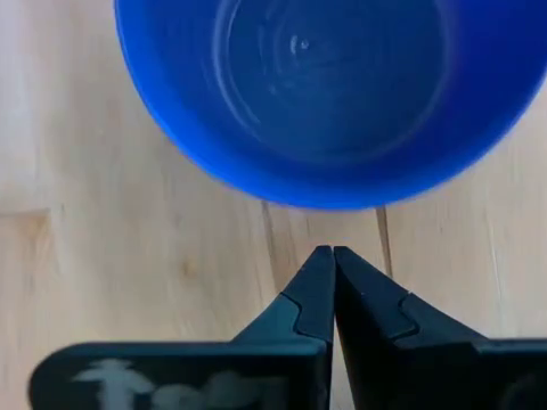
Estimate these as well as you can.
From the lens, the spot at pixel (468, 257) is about 13.4cm away.
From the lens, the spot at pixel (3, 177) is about 16.2cm away.
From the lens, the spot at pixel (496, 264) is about 13.2cm away.
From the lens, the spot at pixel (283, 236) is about 14.4cm away.
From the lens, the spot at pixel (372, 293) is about 7.4cm away.
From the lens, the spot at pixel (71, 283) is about 15.8cm away.
